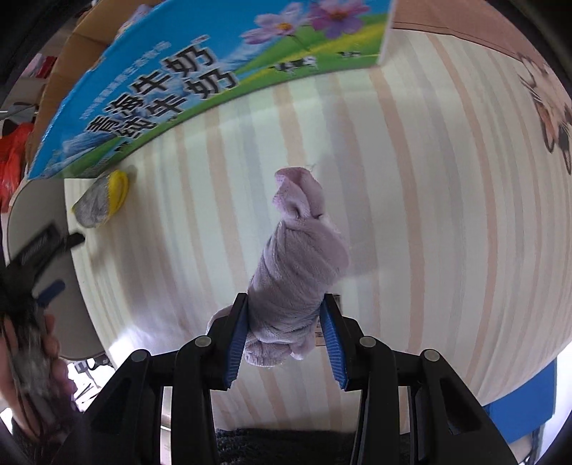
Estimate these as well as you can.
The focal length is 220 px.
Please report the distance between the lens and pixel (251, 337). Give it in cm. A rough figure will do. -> Roughly 11 cm from the viewpoint.
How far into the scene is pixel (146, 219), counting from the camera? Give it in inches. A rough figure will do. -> About 8 in.
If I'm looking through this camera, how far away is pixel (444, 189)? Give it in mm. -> Pixel (444, 189) sits about 147 mm away.
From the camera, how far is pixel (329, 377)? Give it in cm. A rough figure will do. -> About 20 cm.
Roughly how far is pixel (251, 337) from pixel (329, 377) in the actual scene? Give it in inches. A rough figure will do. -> Close to 6 in.
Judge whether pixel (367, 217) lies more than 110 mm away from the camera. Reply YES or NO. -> YES
